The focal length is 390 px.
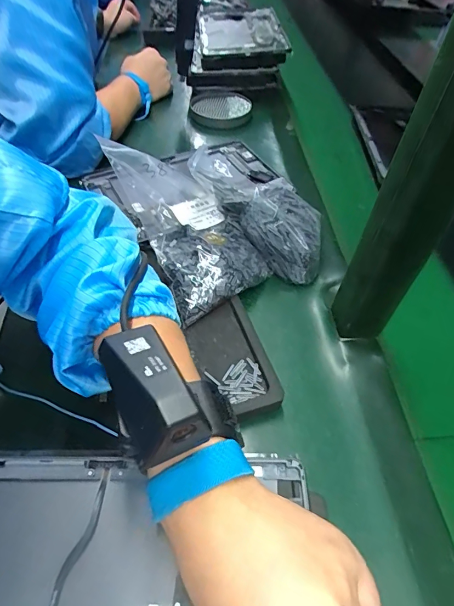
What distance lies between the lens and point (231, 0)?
1.029 m

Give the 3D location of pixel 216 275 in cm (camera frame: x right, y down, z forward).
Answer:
(-1.1, -2.9, 40.0)

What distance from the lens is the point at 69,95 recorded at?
19.50 inches

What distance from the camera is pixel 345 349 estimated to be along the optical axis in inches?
15.58

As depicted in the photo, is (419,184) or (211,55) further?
(211,55)

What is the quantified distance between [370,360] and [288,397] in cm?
9.1

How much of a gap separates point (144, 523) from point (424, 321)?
0.355 metres

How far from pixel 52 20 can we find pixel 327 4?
109.6cm

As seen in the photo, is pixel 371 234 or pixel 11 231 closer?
pixel 11 231

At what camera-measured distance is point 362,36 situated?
1.078 m

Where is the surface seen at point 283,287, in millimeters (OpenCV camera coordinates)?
(67, -18, 455)

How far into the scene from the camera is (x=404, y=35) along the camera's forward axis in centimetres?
116.4

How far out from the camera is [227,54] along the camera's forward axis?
707 mm

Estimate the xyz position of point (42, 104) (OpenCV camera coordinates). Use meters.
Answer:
(-0.234, -0.251, 0.491)

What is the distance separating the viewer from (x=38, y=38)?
454 mm

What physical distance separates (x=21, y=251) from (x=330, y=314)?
304 millimetres

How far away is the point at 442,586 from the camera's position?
270 mm

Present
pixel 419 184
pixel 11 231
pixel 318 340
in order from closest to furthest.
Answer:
pixel 11 231 < pixel 419 184 < pixel 318 340

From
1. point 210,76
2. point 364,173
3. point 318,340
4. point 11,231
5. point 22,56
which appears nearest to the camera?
point 11,231

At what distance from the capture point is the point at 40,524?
235 millimetres

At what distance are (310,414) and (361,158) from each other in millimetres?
500

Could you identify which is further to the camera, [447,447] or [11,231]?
[447,447]

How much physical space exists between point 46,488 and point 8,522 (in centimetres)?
2.6
